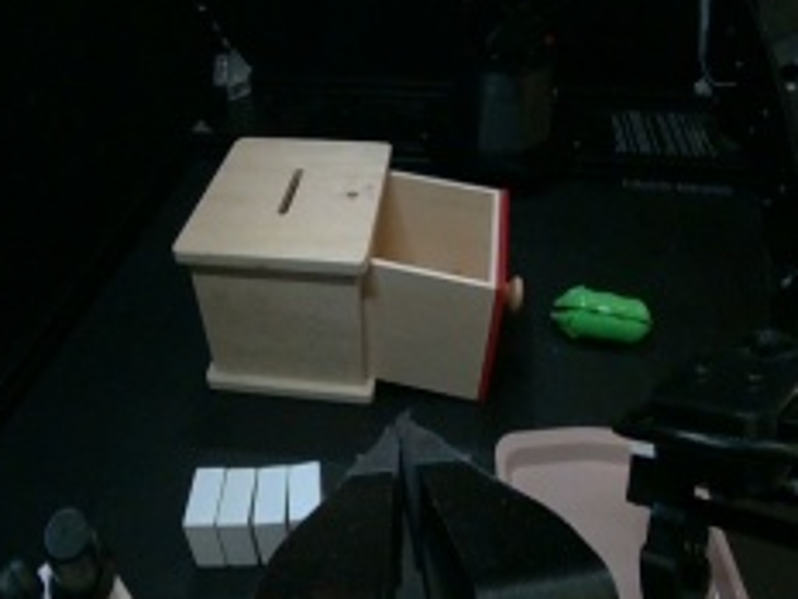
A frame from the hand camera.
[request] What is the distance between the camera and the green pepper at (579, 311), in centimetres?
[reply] 51.8 cm
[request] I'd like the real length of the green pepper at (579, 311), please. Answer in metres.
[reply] 0.089 m
